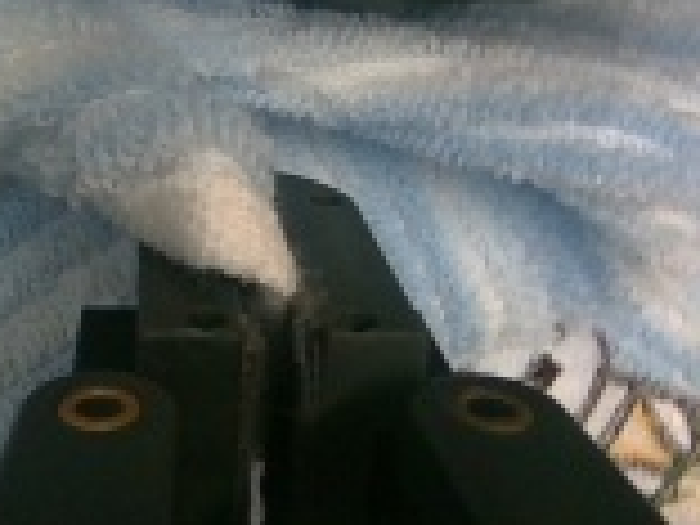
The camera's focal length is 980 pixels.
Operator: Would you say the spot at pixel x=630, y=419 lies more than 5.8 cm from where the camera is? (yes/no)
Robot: Yes.
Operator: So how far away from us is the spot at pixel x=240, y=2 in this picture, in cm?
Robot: 12.1
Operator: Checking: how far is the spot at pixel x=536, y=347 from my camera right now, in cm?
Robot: 12.7
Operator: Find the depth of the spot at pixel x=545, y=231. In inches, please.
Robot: 5.0
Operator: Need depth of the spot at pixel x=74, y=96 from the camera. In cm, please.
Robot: 10.1
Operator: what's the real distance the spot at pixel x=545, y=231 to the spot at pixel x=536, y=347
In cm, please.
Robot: 1.4
